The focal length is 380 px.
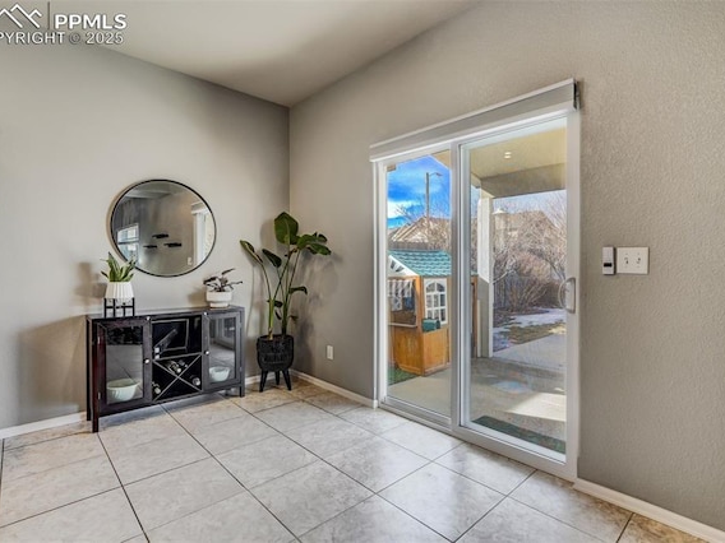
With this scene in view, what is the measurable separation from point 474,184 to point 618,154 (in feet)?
2.75

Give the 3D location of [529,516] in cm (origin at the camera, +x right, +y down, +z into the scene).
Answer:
(75, 110, 169)

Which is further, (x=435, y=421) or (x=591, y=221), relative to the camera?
(x=435, y=421)

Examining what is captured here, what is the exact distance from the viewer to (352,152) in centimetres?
322

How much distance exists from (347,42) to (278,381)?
2928mm

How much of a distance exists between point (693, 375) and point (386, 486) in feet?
4.89

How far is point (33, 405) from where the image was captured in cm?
269

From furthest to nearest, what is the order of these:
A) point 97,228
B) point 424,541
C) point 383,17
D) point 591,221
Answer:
1. point 97,228
2. point 383,17
3. point 591,221
4. point 424,541

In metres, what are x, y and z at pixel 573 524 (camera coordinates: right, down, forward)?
(0.92, 1.10, 1.63)

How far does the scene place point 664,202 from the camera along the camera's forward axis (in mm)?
1648

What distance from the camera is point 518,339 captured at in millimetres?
2274

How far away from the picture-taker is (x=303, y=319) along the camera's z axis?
3815 millimetres

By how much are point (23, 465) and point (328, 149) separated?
2983 millimetres

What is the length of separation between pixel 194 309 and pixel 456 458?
2.32m

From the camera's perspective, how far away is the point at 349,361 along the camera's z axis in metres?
3.30

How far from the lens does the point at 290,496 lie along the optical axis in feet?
6.16

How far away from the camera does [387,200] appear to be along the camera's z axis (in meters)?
3.07

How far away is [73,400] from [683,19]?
13.7ft

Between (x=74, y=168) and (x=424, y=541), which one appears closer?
(x=424, y=541)

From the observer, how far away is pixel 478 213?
2.44 metres

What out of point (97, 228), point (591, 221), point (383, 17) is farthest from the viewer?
point (97, 228)

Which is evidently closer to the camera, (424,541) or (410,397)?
(424,541)

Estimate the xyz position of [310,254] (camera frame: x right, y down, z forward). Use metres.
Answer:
(-0.49, -0.16, 3.68)
